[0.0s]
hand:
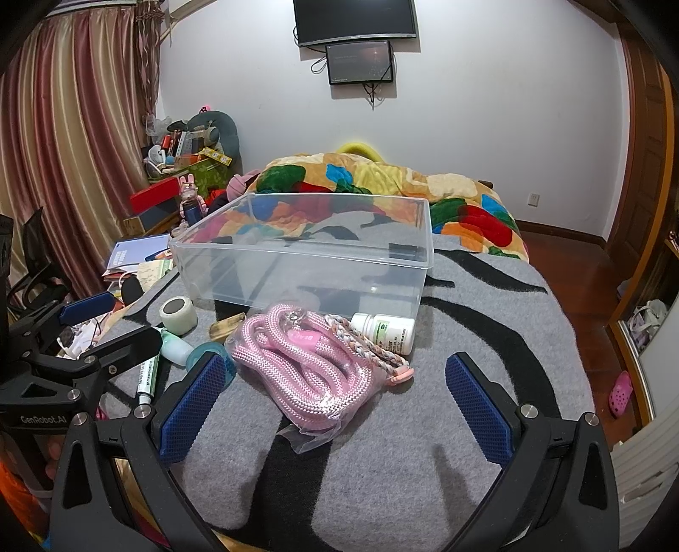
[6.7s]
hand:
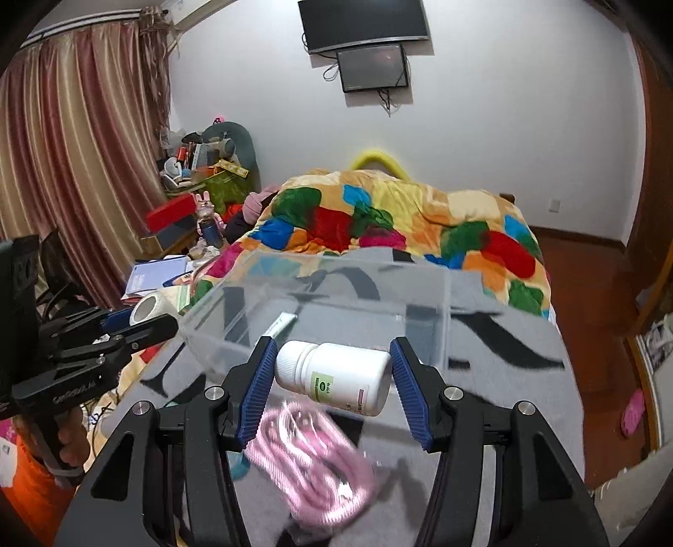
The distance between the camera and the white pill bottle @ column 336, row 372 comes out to 0.10 meters.
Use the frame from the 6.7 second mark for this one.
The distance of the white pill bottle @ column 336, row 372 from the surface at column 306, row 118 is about 1.81 meters.
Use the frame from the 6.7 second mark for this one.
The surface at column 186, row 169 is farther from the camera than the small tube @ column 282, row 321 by 1.30 meters.
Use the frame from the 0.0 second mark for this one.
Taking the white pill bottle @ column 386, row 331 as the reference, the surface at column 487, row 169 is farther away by 1.25 meters.
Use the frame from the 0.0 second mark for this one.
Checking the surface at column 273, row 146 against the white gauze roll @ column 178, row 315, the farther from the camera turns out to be the surface at column 273, row 146.
